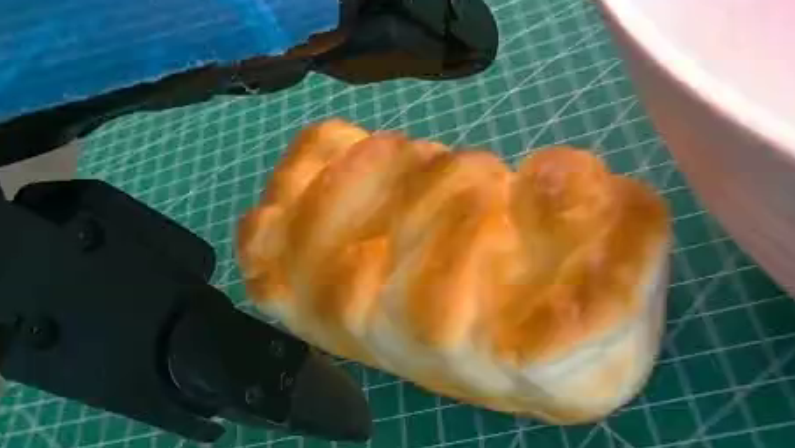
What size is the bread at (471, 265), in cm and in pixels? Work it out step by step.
Physical size: about 10.2 cm
Edge pixels: (244, 217), (665, 306)
Size in the image = sqrt((665 - 244)^2 + (306 - 217)^2) = 430 px
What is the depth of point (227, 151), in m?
0.280
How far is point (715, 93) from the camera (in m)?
0.078
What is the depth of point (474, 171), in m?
0.157
